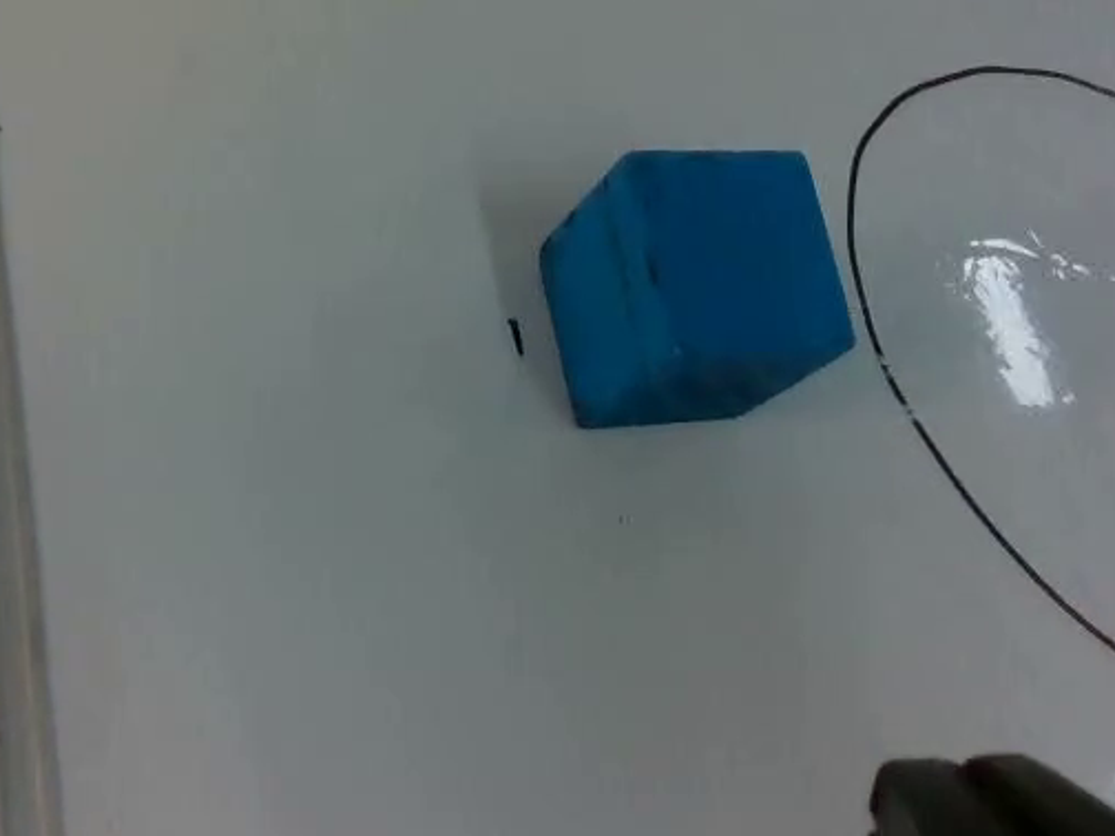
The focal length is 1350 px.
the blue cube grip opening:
2.8 in.
